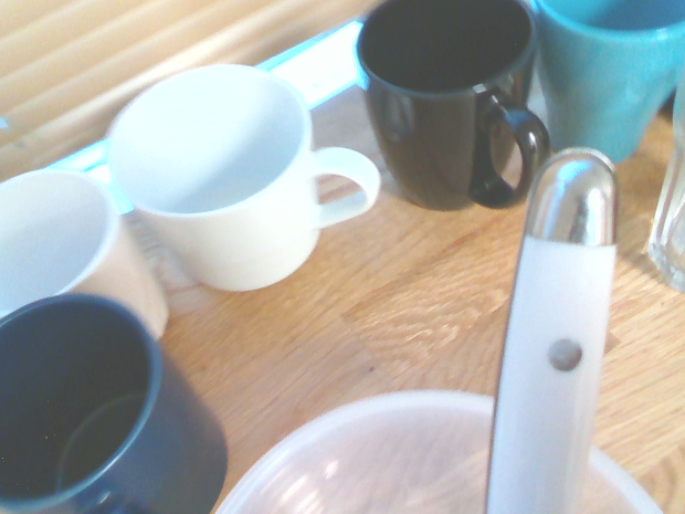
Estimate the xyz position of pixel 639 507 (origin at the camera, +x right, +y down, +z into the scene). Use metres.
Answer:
(0.108, 0.091, 0.247)

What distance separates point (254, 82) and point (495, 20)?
12.7cm

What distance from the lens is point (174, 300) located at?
1.194 ft

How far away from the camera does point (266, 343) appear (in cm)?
34.2

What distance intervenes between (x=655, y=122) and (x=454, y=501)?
24.9 cm

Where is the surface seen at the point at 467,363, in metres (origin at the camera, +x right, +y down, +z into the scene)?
(0.060, 0.051, 0.323)

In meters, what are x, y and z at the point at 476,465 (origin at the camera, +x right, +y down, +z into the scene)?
(0.058, 0.091, 0.293)

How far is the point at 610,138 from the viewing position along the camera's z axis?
36.1cm

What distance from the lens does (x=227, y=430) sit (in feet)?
1.05

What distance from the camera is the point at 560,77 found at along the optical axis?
1.110 feet

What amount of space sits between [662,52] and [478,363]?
16.6 centimetres

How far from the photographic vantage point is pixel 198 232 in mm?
306

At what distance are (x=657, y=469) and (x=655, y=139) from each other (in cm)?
19.1

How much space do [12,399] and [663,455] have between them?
0.28m

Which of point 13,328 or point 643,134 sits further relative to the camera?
point 643,134

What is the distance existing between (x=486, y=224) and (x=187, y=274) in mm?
167

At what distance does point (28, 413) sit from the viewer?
29.0 cm

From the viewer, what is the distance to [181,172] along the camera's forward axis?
0.37m

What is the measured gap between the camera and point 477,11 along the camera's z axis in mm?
345

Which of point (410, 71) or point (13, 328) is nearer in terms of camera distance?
point (13, 328)
